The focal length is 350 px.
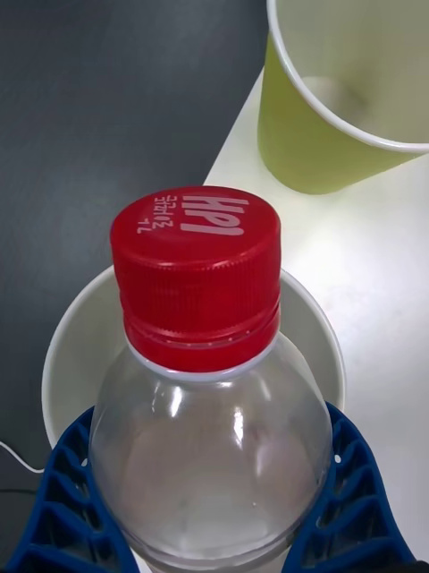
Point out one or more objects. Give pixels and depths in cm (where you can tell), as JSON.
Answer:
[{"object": "gray bin", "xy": [55, 358], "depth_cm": 24.0}, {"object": "plastic bottle", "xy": [206, 421]}]

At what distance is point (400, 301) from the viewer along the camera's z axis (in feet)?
1.55

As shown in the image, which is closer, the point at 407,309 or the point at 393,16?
the point at 393,16

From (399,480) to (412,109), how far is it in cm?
46.3

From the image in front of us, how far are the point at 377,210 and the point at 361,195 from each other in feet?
0.10

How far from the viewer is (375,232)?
0.47 m

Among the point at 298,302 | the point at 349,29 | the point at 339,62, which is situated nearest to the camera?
the point at 298,302

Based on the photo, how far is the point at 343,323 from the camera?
47.2 centimetres

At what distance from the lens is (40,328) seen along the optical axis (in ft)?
1.79

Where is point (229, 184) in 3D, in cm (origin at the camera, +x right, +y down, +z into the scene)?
(2.1, -13.8, 46.8)

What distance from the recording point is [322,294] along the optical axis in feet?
1.54

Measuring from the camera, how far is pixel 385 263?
47.2 centimetres

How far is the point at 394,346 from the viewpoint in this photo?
473mm

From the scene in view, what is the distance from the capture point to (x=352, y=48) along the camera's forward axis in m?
0.38

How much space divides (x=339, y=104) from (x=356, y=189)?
4.35 inches

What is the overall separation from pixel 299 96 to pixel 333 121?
0.100 feet

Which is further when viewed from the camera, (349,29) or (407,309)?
(407,309)

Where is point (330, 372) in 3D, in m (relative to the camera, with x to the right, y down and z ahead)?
(0.083, 0.059, 0.249)
